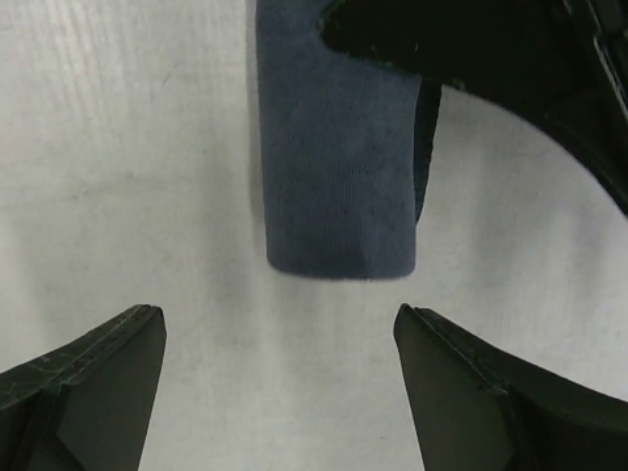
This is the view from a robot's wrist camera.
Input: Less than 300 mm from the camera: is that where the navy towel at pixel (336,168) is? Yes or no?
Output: yes
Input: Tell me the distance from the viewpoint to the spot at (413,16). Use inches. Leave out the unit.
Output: 6.6
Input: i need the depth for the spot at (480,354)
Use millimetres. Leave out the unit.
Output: 102
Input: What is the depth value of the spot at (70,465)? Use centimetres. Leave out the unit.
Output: 8.4
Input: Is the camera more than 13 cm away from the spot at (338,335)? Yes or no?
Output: yes
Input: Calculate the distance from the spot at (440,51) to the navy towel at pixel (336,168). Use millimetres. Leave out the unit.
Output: 56
